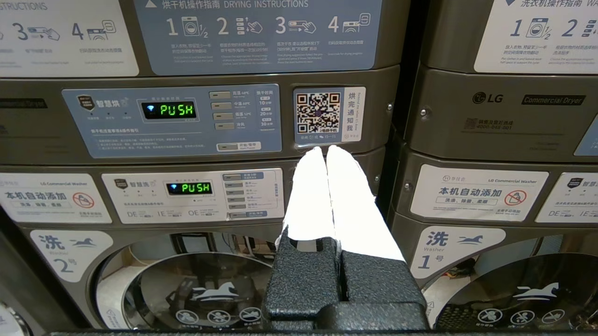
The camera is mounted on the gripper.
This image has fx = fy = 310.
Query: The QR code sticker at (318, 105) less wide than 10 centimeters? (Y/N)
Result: Y
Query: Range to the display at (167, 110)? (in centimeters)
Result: 41.6 centimeters
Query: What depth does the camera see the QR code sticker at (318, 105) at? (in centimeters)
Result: 43.0 centimeters
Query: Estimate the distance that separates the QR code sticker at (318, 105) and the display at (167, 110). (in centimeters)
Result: 20.7 centimeters
